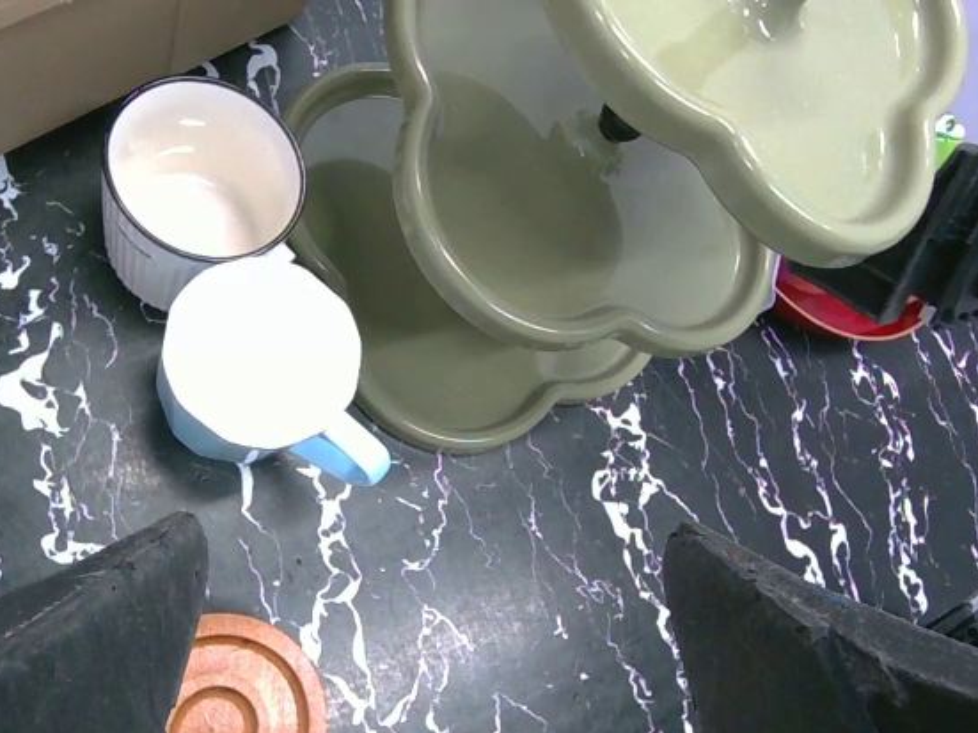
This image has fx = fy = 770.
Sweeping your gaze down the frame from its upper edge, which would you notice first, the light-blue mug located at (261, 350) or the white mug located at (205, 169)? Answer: the white mug
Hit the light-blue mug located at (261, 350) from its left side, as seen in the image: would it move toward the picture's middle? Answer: yes
